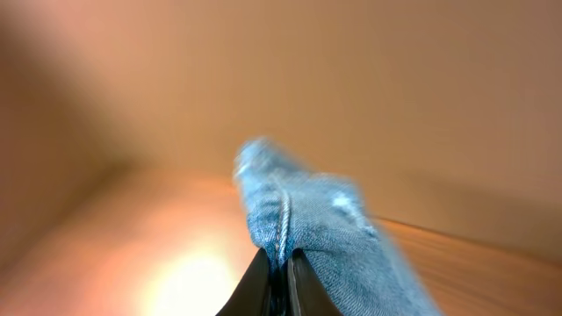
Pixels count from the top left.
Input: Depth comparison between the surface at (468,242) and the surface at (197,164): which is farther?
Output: surface at (197,164)
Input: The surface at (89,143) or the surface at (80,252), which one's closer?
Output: surface at (80,252)
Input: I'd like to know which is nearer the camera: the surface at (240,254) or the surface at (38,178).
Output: surface at (240,254)
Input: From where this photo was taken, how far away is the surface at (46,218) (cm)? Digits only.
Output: 82.7
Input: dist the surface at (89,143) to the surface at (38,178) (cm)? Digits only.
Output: 16.6
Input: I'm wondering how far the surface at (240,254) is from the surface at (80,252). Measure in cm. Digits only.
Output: 44.4
